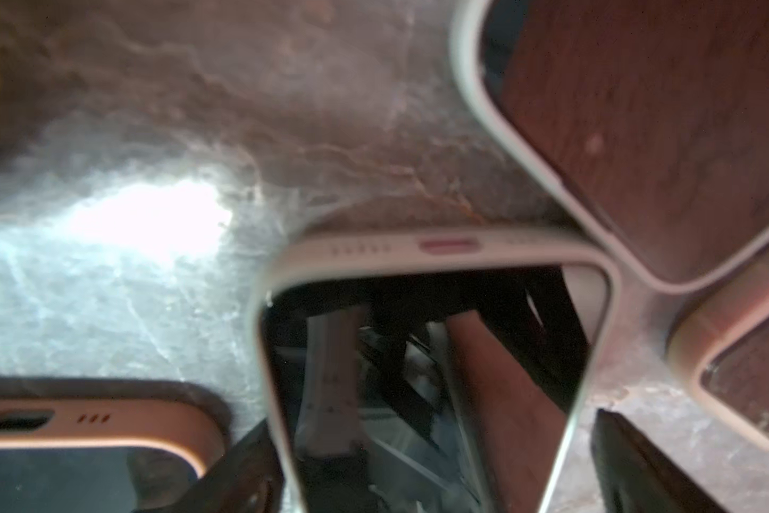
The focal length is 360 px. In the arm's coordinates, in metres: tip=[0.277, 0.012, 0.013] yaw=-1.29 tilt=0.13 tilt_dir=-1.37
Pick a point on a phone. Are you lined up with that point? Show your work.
Phone: pixel (54, 475)
Where the gripper would land: (435, 412)
Error right in the picture ≈ -0.088 m
Error up in the picture ≈ 0.006 m (as if seen from straight overhead; perspective puts the point's pixel below the landing spot)
Picture right, in the arm's axes = (cos(yaw), sin(yaw)) = (cos(-1.29), sin(-1.29)) = (0.277, -0.961)
Picture up, in the arm's axes = (-sin(yaw), cos(yaw)) = (0.961, 0.277)
Move = error right × picture right + error up × picture up = -0.088 × (0.277, -0.961) + 0.006 × (0.961, 0.277) = (-0.019, 0.086) m
New position = tip + move = (0.277, 0.012) + (-0.019, 0.086) = (0.258, 0.098) m
Distance to move = √((-0.019)² + 0.086²) = 0.088 m
Lined up (within 0.02 m)? 0.088 ≥ 0.02, so no
